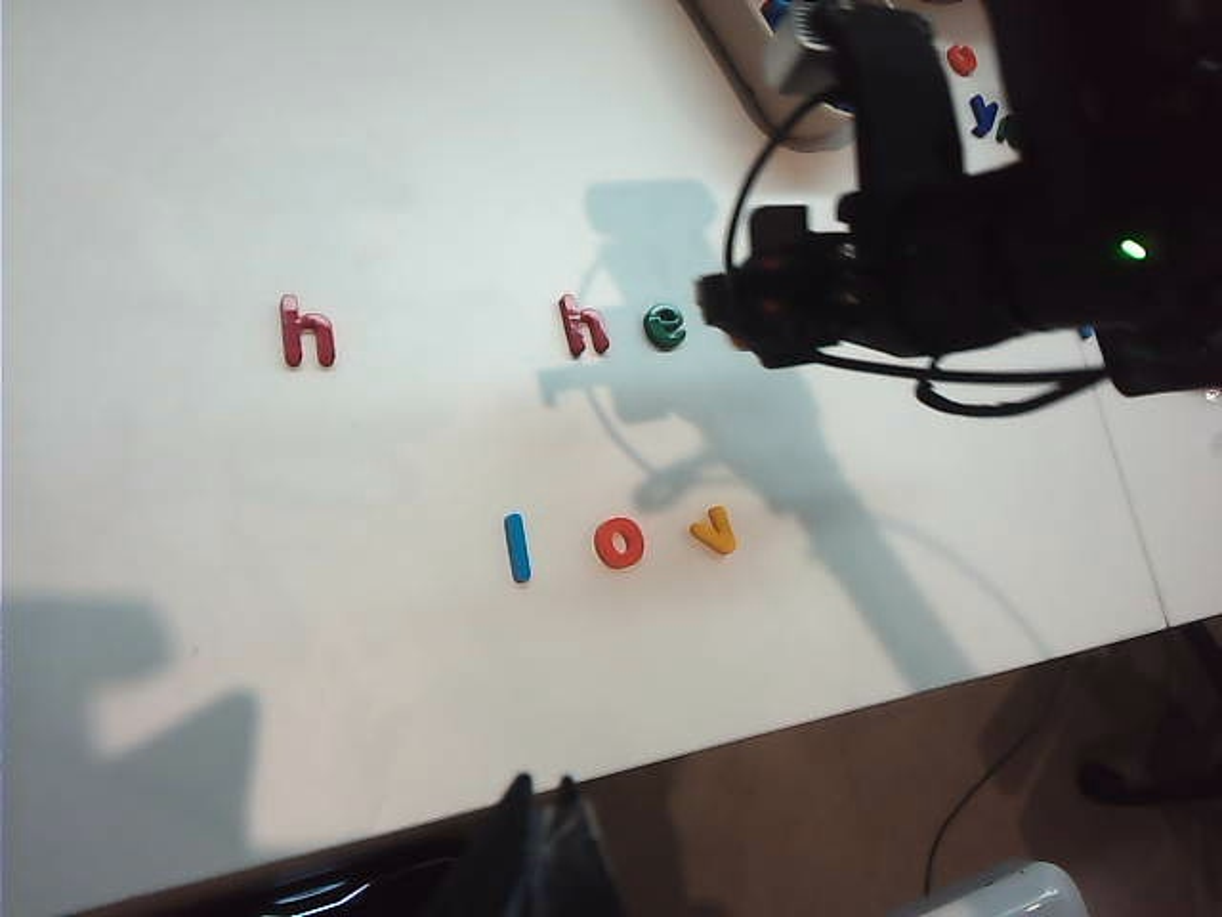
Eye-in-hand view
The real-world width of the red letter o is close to 0.025 m.
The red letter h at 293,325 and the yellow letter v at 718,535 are 0.226 m apart.
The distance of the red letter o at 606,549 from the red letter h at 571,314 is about 0.121 m.
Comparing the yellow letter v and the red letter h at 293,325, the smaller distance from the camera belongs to the red letter h.
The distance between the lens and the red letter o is 0.417 m.
